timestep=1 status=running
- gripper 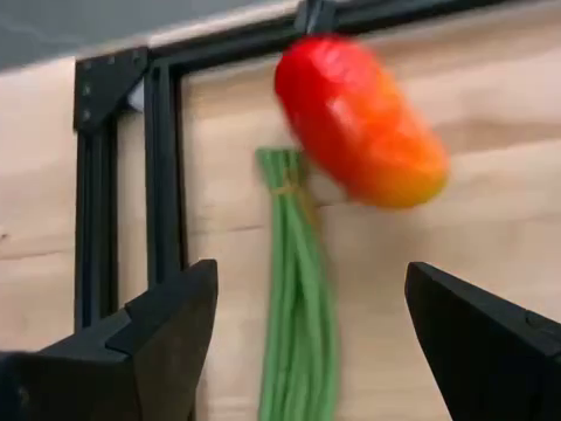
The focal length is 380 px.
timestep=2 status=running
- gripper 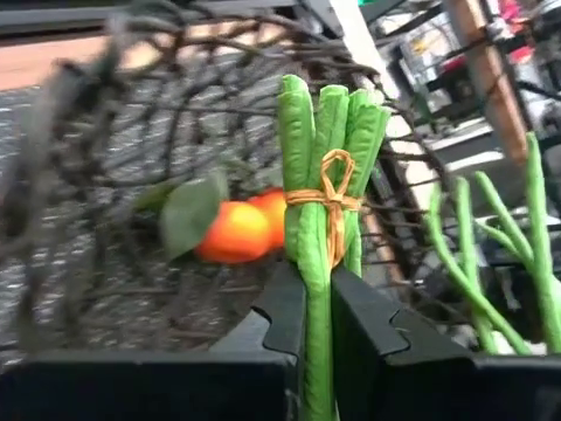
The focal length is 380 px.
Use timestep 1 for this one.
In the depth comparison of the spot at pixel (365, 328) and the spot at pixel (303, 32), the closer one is the spot at pixel (365, 328).
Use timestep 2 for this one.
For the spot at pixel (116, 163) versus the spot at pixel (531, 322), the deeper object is the spot at pixel (531, 322).
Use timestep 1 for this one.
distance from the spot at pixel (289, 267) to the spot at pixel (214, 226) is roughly 6 cm
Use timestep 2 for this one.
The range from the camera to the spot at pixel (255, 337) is 6 cm.
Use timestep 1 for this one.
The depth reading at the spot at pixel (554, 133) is 23 cm.
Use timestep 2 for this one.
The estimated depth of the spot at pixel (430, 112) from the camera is 242 cm.
